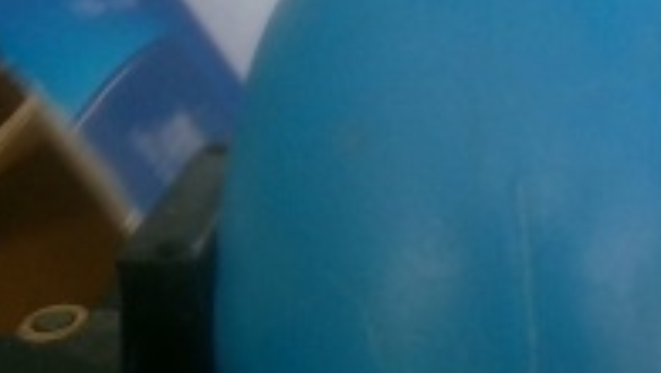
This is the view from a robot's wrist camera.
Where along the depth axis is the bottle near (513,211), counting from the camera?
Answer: 6.6 centimeters
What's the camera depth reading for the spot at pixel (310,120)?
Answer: 7.5 centimeters
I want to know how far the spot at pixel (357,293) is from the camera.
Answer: 6.7 centimeters
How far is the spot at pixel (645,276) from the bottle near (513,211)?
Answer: 1.3 centimeters
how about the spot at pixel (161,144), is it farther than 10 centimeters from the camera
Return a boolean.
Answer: true
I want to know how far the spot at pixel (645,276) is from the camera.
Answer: 6.4 centimeters
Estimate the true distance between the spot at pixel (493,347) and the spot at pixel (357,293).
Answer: 1.3 centimeters
